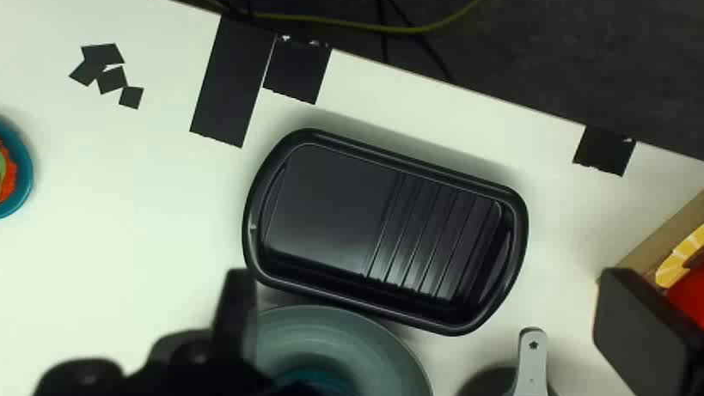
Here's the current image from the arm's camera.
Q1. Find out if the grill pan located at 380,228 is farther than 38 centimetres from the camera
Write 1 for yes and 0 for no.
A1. 1

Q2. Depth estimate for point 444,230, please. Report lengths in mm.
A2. Approx. 604 millimetres

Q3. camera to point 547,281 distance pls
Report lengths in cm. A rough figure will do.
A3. Approx. 63 centimetres

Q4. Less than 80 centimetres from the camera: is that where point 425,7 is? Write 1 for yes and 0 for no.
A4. 0

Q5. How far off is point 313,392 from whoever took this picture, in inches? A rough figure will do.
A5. Approx. 4 inches

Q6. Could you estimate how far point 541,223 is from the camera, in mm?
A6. Approx. 616 millimetres

